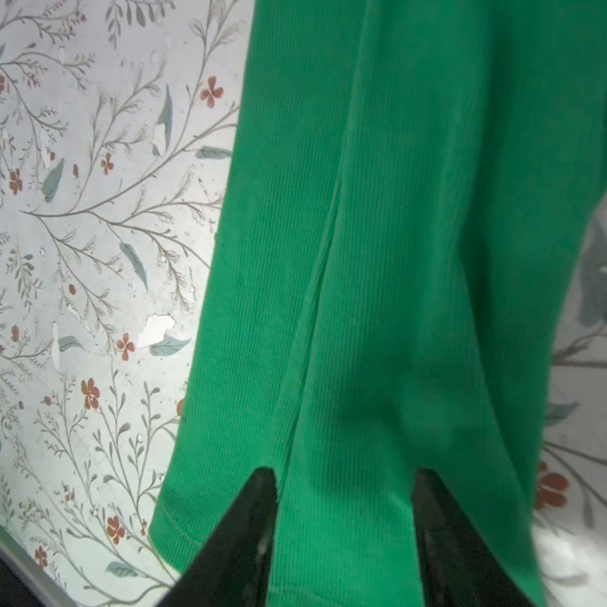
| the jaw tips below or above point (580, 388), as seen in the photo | Below |
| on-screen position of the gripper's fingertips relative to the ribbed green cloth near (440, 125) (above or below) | Below |
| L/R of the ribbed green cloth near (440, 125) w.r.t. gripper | Right |
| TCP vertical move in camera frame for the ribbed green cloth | Up |
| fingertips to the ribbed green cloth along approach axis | 60 mm |
